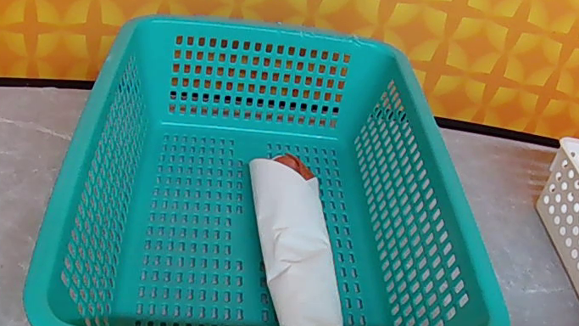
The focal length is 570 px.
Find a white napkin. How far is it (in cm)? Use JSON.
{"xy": [291, 223], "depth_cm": 42.7}
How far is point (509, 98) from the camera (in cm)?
66.5
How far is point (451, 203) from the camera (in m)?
0.377
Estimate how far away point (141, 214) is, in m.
0.438
